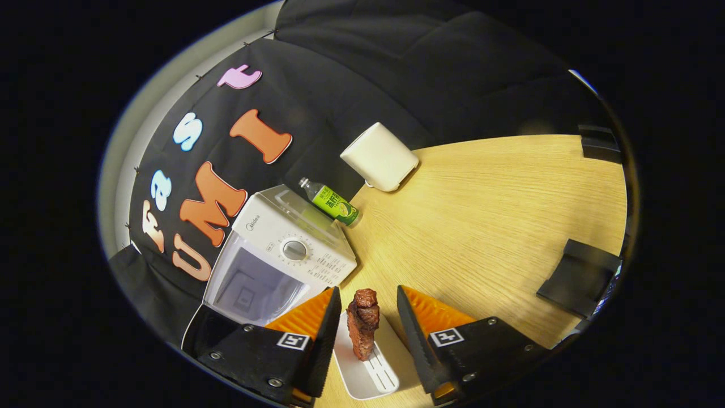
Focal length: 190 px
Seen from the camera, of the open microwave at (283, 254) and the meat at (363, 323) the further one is the open microwave.
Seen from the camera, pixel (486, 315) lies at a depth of 10.4 cm.
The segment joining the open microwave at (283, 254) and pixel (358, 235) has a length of 20.2 cm.
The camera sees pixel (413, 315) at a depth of 9.1 cm.
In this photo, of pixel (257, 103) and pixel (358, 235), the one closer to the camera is pixel (358, 235).
